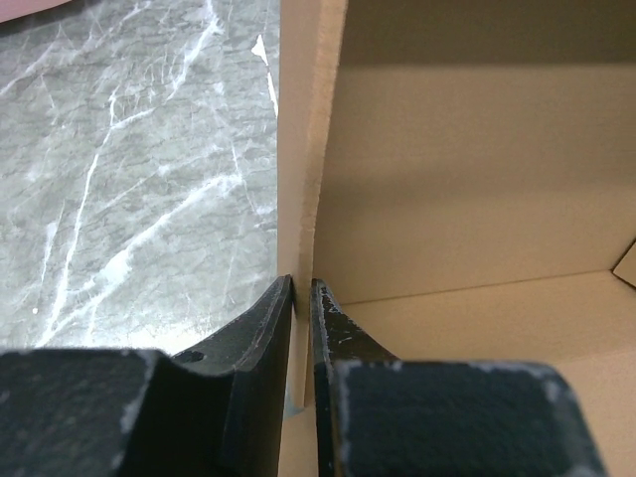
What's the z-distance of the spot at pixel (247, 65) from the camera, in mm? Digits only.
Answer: 287
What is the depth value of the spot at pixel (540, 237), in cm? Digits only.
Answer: 25.7
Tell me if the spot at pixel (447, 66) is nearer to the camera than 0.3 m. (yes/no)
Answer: yes
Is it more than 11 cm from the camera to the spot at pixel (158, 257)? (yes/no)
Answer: yes
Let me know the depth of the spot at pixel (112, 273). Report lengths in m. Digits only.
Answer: 0.221
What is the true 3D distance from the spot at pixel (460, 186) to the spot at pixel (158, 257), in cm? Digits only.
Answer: 17.7
